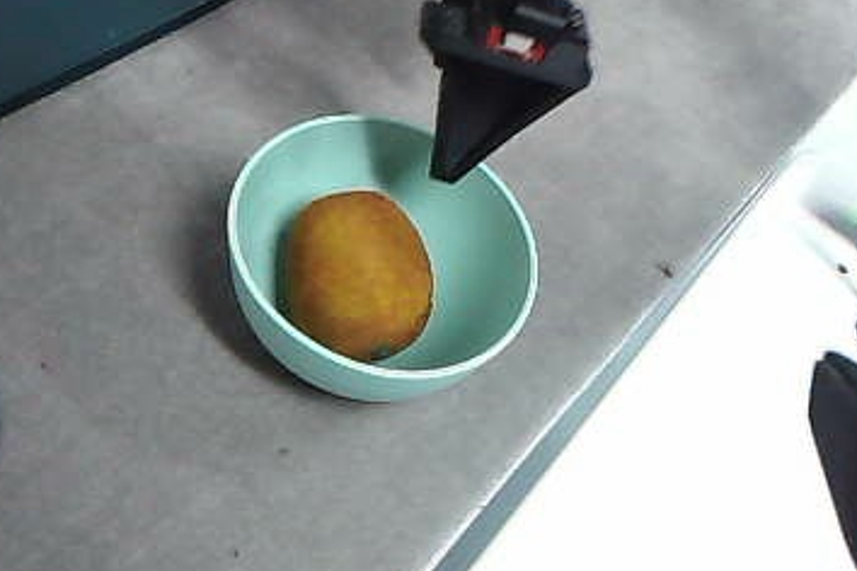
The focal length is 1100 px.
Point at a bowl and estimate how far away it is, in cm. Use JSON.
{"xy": [473, 226], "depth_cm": 45.3}
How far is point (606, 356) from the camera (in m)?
0.48
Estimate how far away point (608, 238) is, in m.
0.53
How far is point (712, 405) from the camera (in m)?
0.48
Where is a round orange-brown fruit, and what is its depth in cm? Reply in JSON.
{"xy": [359, 269], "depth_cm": 41.2}
